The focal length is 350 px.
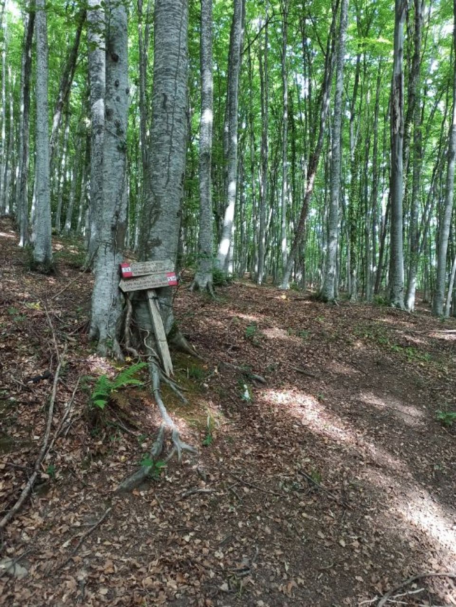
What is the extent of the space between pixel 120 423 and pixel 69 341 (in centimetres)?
148

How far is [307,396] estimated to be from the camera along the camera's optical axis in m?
5.42

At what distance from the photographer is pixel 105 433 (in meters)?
3.50

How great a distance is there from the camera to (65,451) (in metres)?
3.21

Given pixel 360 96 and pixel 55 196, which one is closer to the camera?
pixel 360 96

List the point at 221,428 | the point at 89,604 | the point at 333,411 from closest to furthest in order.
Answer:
1. the point at 89,604
2. the point at 221,428
3. the point at 333,411

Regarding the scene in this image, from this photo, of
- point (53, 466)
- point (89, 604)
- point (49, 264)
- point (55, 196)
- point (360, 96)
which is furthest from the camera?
point (55, 196)

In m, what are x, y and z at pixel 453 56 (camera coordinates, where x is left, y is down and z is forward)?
(-9.21, -10.10, 14.24)

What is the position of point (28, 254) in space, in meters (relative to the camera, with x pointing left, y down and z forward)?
(5.86, -1.43, 10.26)

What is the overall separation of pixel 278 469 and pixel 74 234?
82.6ft

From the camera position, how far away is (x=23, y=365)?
13.2 ft

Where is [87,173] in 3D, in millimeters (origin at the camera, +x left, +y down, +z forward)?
(7550, -7002, 18766)

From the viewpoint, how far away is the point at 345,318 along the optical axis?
30.0ft

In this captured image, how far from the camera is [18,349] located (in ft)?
13.9

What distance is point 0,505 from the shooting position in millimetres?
2703

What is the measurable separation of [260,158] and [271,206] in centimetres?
350

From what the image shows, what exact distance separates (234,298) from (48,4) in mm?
7495

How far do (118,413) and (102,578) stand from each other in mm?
1488

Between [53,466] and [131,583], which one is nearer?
[131,583]

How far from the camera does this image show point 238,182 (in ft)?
65.0

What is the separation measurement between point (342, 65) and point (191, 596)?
1207 centimetres

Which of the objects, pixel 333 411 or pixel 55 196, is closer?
pixel 333 411

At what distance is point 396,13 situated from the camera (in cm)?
1039
